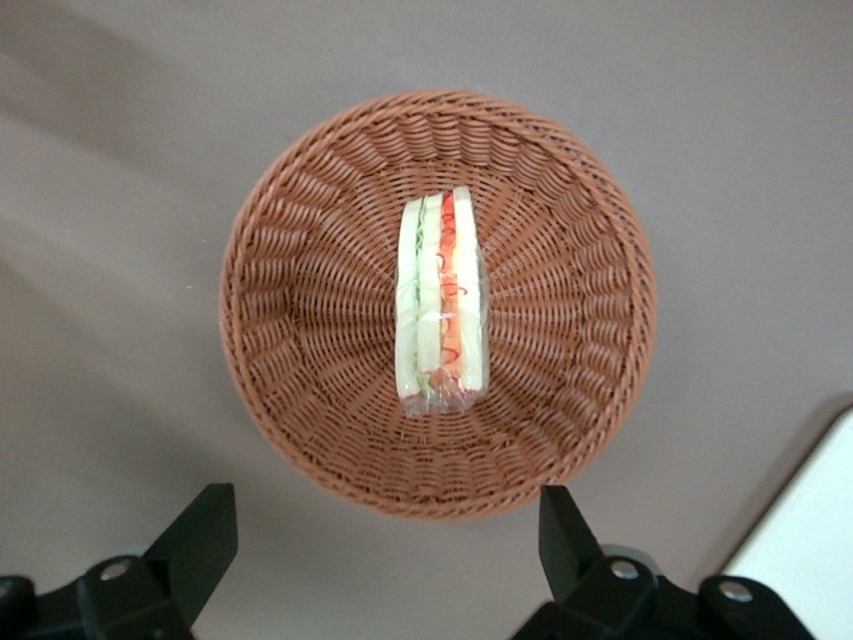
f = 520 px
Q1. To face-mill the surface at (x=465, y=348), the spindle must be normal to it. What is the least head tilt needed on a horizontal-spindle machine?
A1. ~54 degrees.

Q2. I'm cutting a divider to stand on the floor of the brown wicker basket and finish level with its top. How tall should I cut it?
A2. ~0.046 m.

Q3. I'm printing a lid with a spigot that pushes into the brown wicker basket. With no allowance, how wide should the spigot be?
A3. ~0.272 m.

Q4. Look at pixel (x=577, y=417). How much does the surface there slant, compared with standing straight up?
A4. ~26 degrees.

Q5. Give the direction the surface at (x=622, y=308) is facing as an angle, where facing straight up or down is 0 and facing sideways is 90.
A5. ~64 degrees.

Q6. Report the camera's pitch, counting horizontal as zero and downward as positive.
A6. ~80 degrees.

